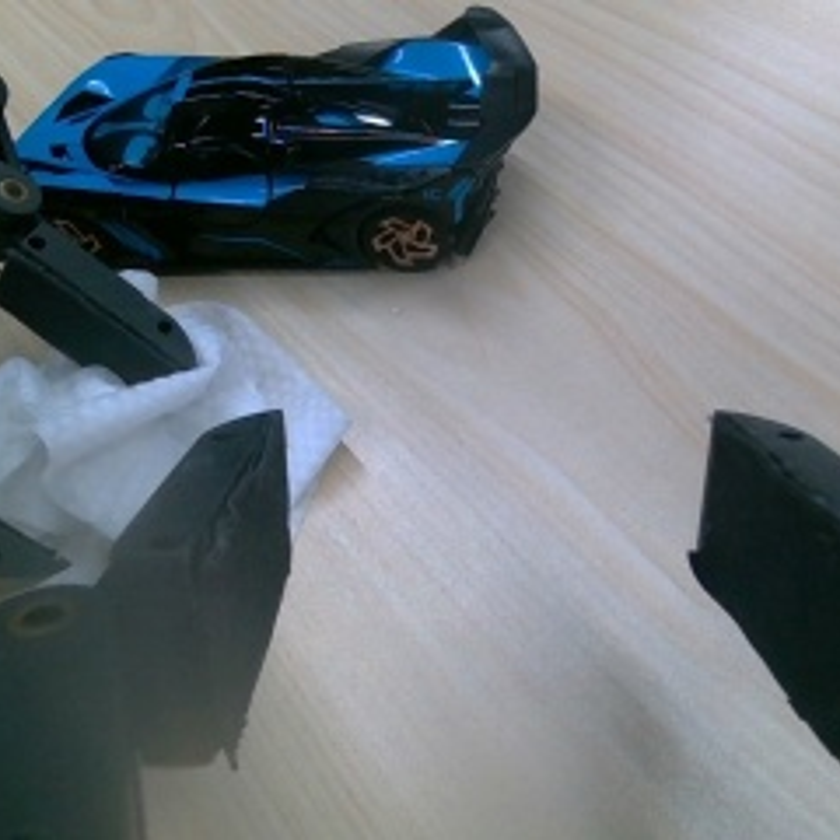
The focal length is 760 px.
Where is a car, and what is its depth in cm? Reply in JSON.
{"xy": [313, 162], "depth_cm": 18.4}
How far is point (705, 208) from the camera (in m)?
0.203
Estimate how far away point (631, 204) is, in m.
0.206
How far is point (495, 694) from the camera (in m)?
0.139
